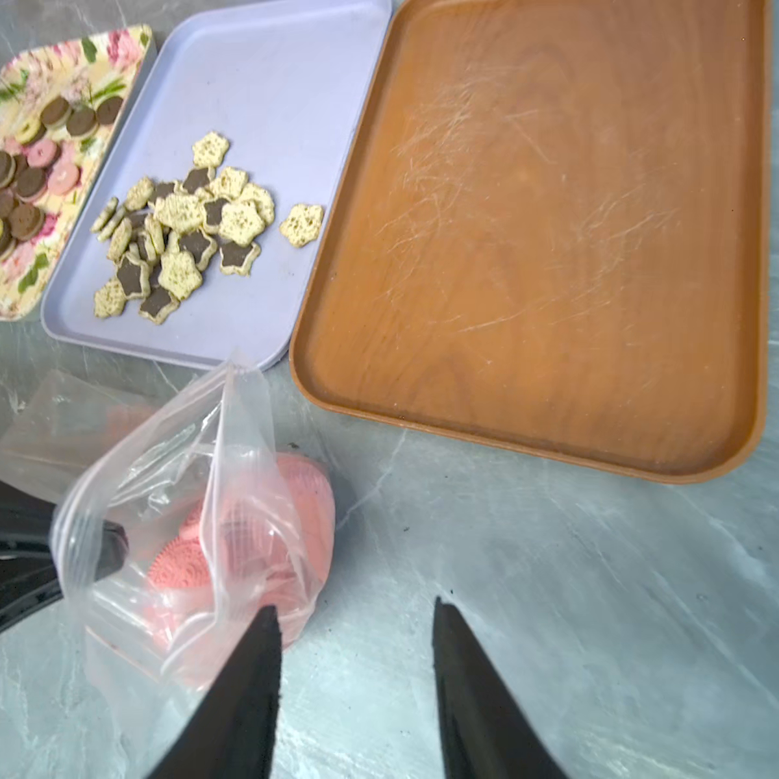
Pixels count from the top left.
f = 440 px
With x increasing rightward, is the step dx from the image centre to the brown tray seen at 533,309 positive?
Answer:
yes
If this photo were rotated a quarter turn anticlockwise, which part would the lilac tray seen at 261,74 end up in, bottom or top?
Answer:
bottom
